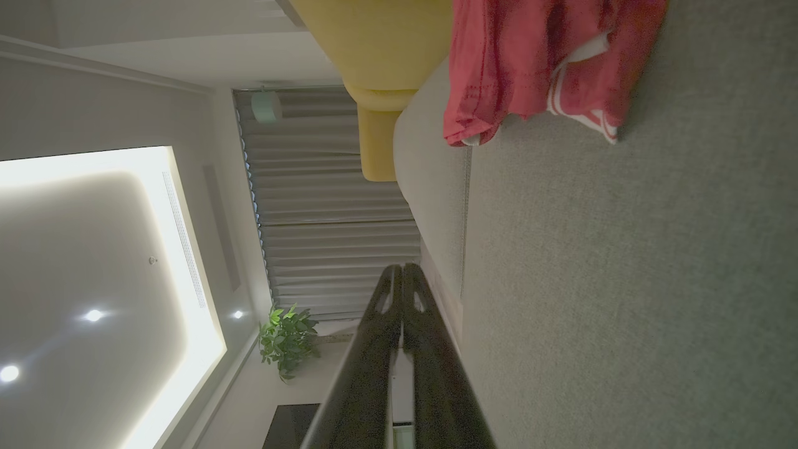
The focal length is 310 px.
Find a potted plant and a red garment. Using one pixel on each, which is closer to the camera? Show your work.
Potted plant: pixel (287, 337), depth ≈ 335.4 cm
Red garment: pixel (516, 36), depth ≈ 13.8 cm
Comparison: 13.8 < 335.4
Answer: red garment
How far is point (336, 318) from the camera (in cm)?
432.2
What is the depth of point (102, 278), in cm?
209.0
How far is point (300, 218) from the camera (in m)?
3.83
